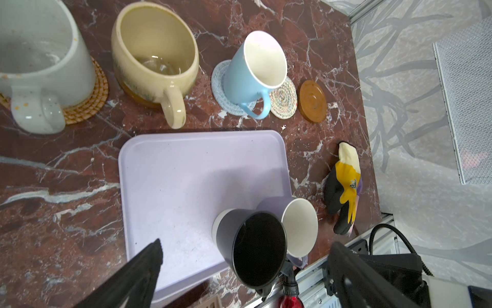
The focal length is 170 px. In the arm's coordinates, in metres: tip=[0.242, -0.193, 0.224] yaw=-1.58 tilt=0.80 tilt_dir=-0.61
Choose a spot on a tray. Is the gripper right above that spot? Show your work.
Tray: pixel (188, 175)
Going straight down, the gripper lands at: (175, 208)
Error right in the image ~ 0.018 m
Error up in the image ~ 0.049 m
Image right, in the arm's axes = (cos(yaw), sin(yaw)) = (cos(-1.58), sin(-1.58)) = (-0.009, -1.000)
Image up, in the arm's axes = (-sin(yaw), cos(yaw)) = (1.000, -0.009)
Move = error right * image right + error up * image up = 0.018 * (-0.009, -1.000) + 0.049 * (1.000, -0.009) = (0.049, -0.018) m
Target = tip + move = (0.242, -0.193) + (0.049, -0.018) = (0.291, -0.211) m
Distance to move = sqrt(0.049**2 + (-0.018)**2) = 0.052 m
Lined up (within 0.02 m)? 0.052 >= 0.02, so no
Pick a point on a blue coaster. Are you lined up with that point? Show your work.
Blue coaster: pixel (231, 108)
Going straight down, the gripper lands at: (175, 208)
Error right in the image ~ 0.092 m
Error up in the image ~ 0.175 m
Image right, in the arm's axes = (cos(yaw), sin(yaw)) = (cos(-1.58), sin(-1.58)) = (-0.009, -1.000)
Image up, in the arm's axes = (-sin(yaw), cos(yaw)) = (1.000, -0.009)
Move = error right * image right + error up * image up = 0.092 * (-0.009, -1.000) + 0.175 * (1.000, -0.009) = (0.174, -0.094) m
Target = tip + move = (0.242, -0.193) + (0.174, -0.094) = (0.416, -0.287) m
Distance to move = sqrt(0.174**2 + (-0.094)**2) = 0.198 m
Lined up (within 0.02 m)? 0.198 >= 0.02, so no
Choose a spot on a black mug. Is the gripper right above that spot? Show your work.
Black mug: pixel (239, 225)
Going straight down, the gripper lands at: (175, 208)
Error right in the image ~ 0.060 m
Error up in the image ~ -0.011 m
Image right, in the arm's axes = (cos(yaw), sin(yaw)) = (cos(-1.58), sin(-1.58)) = (-0.009, -1.000)
Image up, in the arm's axes = (-sin(yaw), cos(yaw)) = (1.000, -0.009)
Move = error right * image right + error up * image up = 0.060 * (-0.009, -1.000) + (-0.011) * (1.000, -0.009) = (-0.012, -0.060) m
Target = tip + move = (0.242, -0.193) + (-0.012, -0.060) = (0.230, -0.253) m
Distance to move = sqrt((-0.012)**2 + (-0.060)**2) = 0.061 m
Lined up (within 0.02 m)? 0.061 >= 0.02, so no
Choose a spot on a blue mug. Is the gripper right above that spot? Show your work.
Blue mug: pixel (250, 78)
Going straight down, the gripper lands at: (175, 208)
Error right in the image ~ 0.075 m
Error up in the image ~ 0.180 m
Image right, in the arm's axes = (cos(yaw), sin(yaw)) = (cos(-1.58), sin(-1.58)) = (-0.009, -1.000)
Image up, in the arm's axes = (-sin(yaw), cos(yaw)) = (1.000, -0.009)
Move = error right * image right + error up * image up = 0.075 * (-0.009, -1.000) + 0.180 * (1.000, -0.009) = (0.179, -0.077) m
Target = tip + move = (0.242, -0.193) + (0.179, -0.077) = (0.421, -0.270) m
Distance to move = sqrt(0.179**2 + (-0.077)**2) = 0.195 m
Lined up (within 0.02 m)? 0.195 >= 0.02, so no
